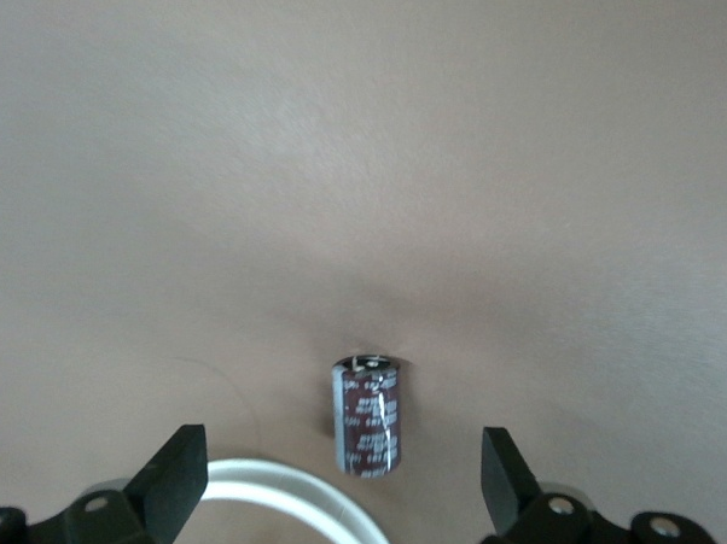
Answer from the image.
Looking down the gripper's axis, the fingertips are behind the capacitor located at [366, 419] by 1.3 in.
